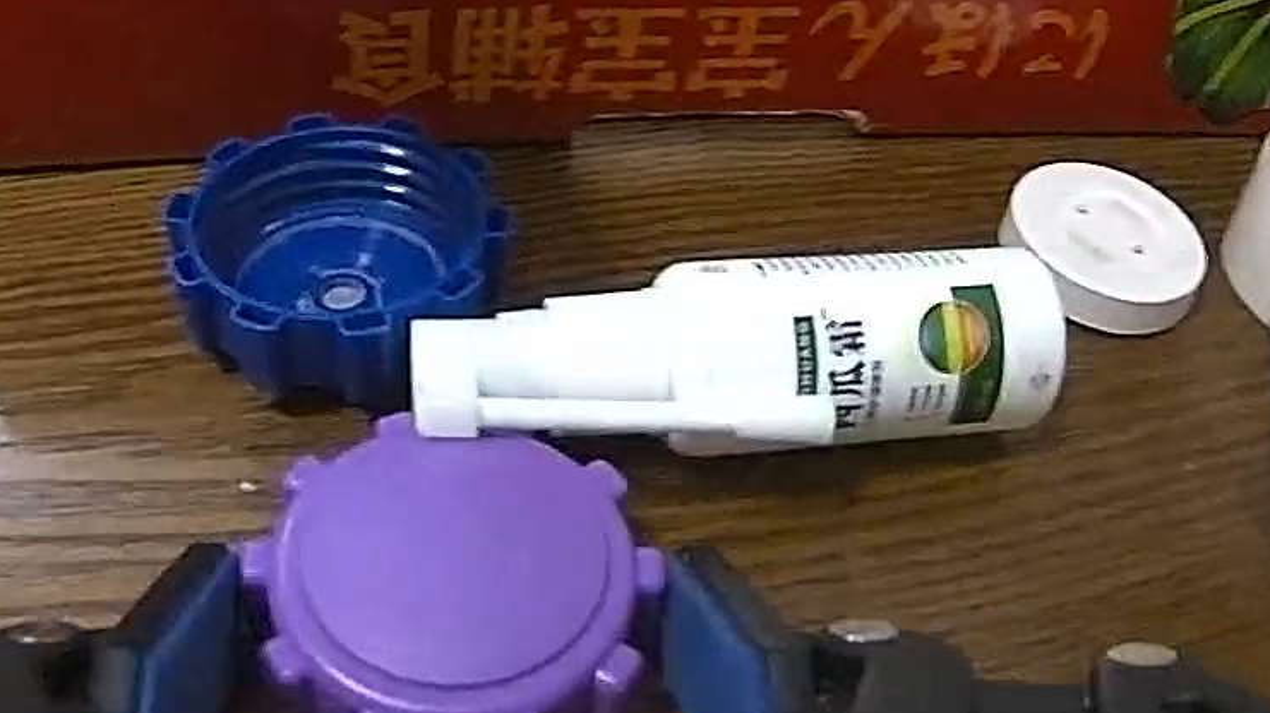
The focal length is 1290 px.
Locate a red cardboard box with one point. -> [636, 31]
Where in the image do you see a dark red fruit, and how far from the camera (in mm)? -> I can't find the dark red fruit in this picture.
Where in the image can you see a white spray bottle? -> [773, 348]
Where in the image can you see a purple ridged cap? -> [456, 631]
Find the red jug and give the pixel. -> I'd need a view that shows the red jug, and this one doesn't.
Give a pixel on a small white lid, and its distance along the optical axis in mm. -> [1108, 245], 215 mm
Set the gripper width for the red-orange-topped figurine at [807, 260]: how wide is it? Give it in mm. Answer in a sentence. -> The camera can't see the red-orange-topped figurine from here.
